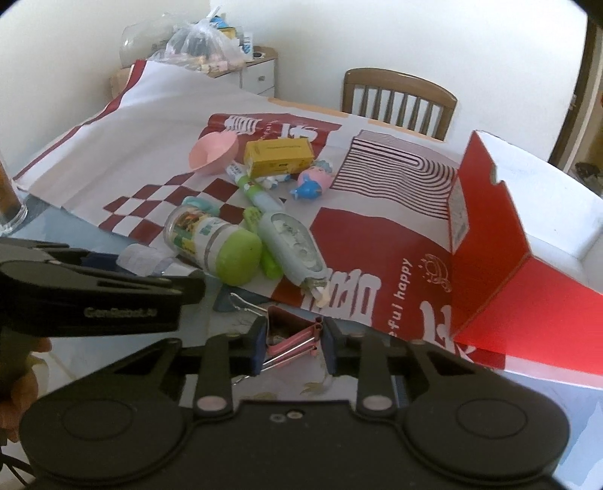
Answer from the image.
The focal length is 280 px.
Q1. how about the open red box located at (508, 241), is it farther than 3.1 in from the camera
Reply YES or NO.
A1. YES

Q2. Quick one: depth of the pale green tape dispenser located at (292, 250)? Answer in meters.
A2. ~0.222 m

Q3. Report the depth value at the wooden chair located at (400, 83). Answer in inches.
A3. ~34.4 in

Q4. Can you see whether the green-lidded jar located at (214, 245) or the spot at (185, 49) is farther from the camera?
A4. the spot at (185, 49)

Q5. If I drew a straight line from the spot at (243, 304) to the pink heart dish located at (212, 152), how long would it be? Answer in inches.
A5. ~8.4 in

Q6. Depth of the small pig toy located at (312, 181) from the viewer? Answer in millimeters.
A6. ~288 mm

